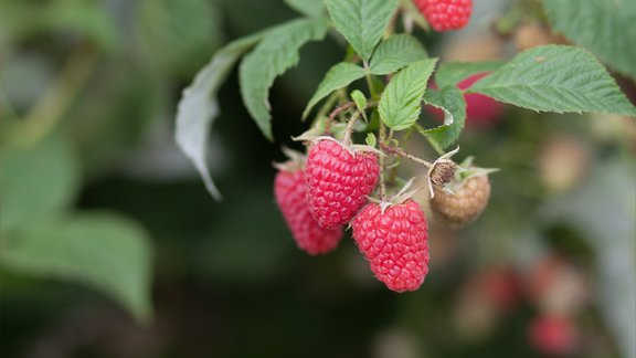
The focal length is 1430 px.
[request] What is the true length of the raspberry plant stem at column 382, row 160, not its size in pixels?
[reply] ~2 centimeters.
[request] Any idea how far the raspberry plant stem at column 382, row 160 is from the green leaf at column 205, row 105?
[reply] ~9 centimeters.
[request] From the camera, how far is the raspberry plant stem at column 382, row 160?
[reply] ~35 centimeters.
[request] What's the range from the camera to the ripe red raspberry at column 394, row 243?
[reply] ~35 centimeters.
